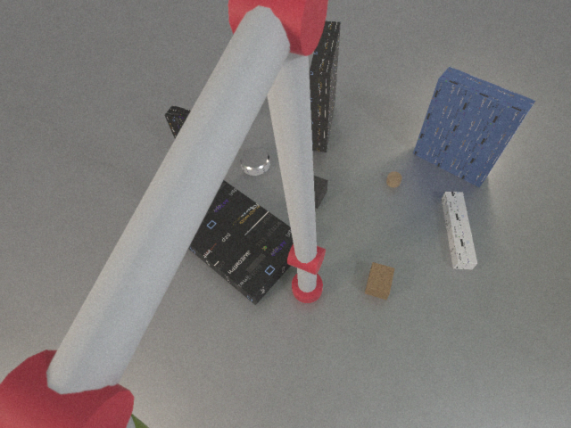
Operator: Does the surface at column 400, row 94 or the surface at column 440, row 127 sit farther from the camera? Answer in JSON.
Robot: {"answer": "surface at column 400, row 94"}
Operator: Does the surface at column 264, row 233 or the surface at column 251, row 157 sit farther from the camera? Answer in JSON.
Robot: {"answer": "surface at column 251, row 157"}
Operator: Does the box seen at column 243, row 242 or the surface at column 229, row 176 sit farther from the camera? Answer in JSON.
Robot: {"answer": "surface at column 229, row 176"}
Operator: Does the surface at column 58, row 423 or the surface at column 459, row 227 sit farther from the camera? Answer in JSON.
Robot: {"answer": "surface at column 459, row 227"}
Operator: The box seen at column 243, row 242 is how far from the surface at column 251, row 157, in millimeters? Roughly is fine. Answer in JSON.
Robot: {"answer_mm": 284}
